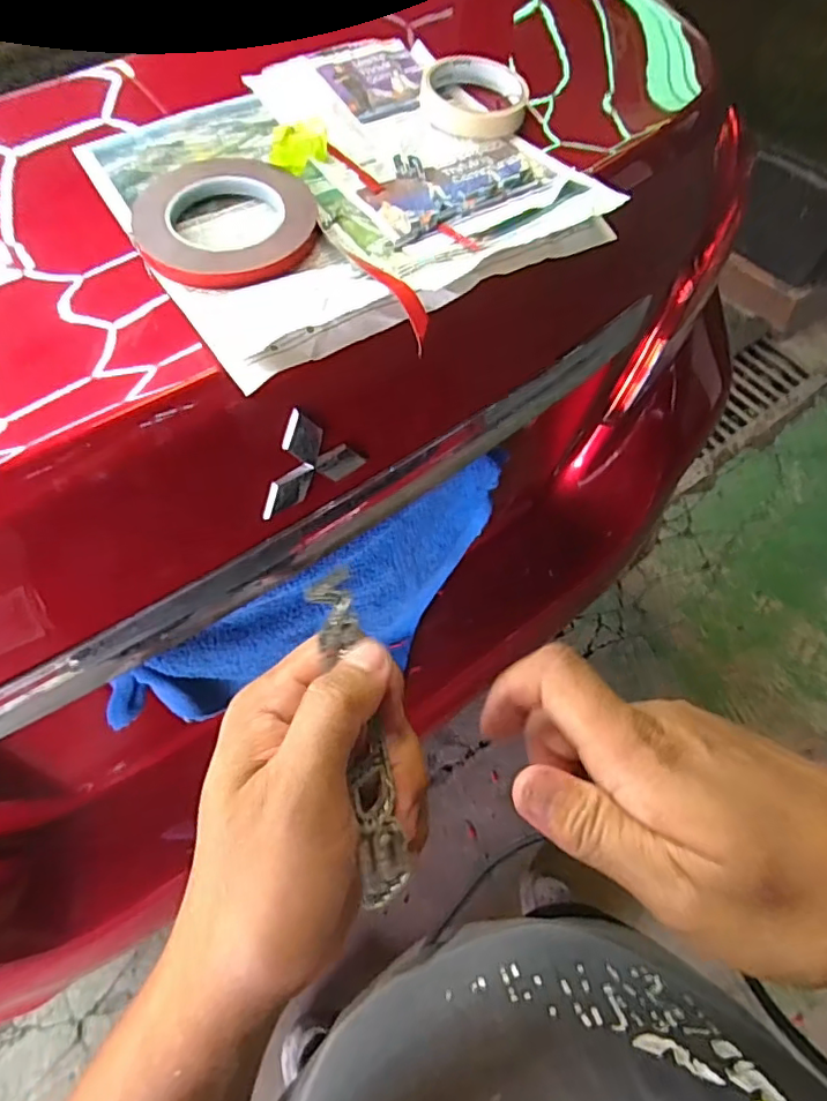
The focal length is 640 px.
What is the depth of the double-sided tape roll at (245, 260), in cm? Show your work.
Edge pixels: (131, 224), (318, 224)
Physical span ≈ 13.2 cm
Span in the image = 318 - 131 = 187 px
Depth = focal length * physical span / span in the image = 640 * 13.2 / 187 = 45.2 cm
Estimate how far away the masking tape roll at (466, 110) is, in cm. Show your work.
Edge pixels: (419, 96), (529, 96)
Physical span ≈ 9.3 cm
Span in the image = 529 - 419 = 110 px
Depth = focal length * physical span / span in the image = 640 * 9.3 / 110 = 54.1 cm
